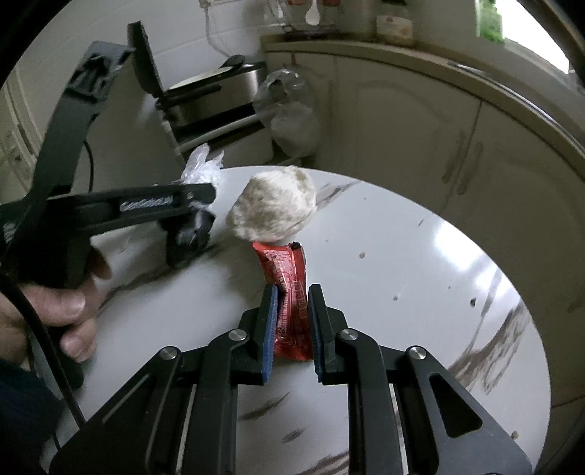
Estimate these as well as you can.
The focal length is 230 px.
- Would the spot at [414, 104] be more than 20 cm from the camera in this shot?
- Yes
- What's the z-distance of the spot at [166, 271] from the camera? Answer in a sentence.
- The scene depth at the spot at [166, 271] is 15.4 cm.
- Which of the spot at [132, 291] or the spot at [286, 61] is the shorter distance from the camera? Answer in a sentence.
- Checking the spot at [132, 291] against the spot at [286, 61], the one with less depth is the spot at [132, 291].
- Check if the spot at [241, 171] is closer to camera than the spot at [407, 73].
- Yes
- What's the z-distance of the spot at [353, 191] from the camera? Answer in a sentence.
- The camera sees the spot at [353, 191] at a depth of 18.3 cm.
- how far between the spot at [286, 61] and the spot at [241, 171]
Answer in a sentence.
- The vector from the spot at [286, 61] to the spot at [241, 171] has a length of 71.7 cm.
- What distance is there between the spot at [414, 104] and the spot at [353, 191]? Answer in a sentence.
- Measured point to point, the spot at [414, 104] and the spot at [353, 191] are 38.6 cm apart.
